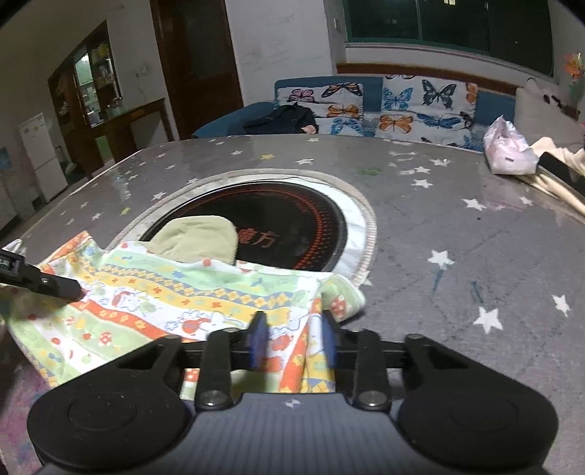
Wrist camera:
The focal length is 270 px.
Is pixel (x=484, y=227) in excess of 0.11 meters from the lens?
yes
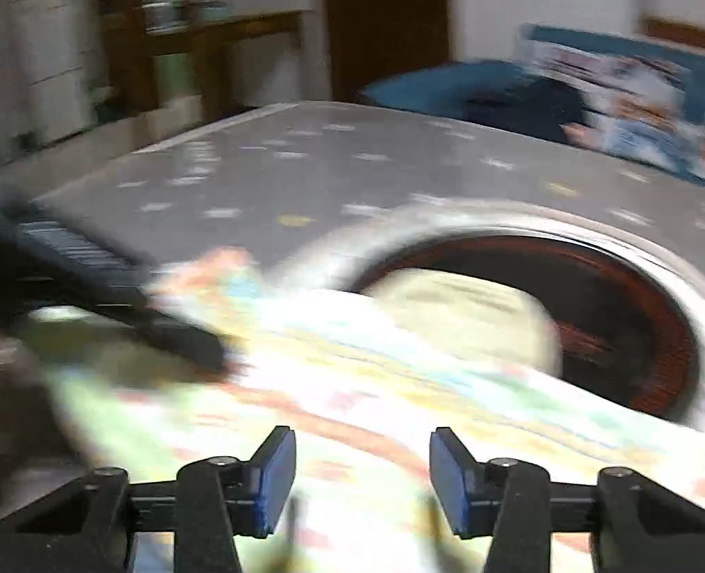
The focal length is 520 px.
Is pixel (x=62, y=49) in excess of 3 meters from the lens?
yes
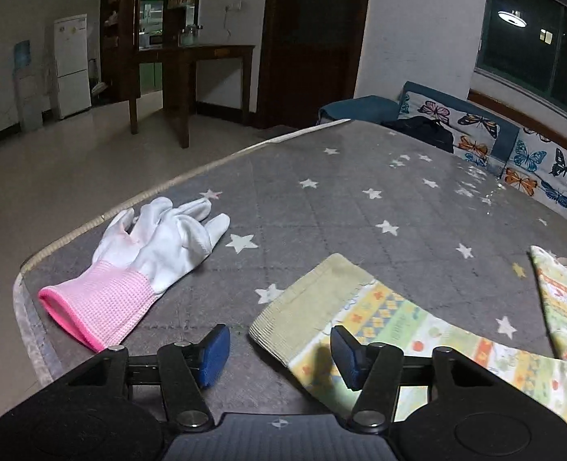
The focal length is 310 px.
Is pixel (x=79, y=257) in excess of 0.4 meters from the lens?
no
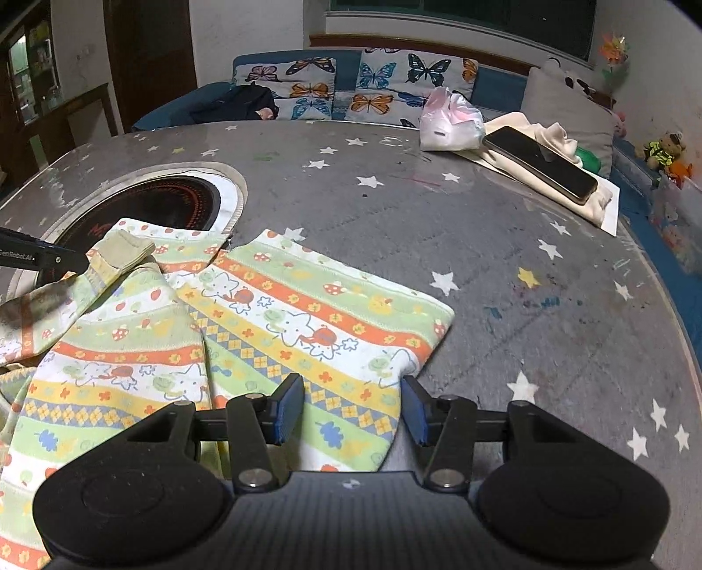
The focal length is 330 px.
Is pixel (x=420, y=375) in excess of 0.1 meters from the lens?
yes
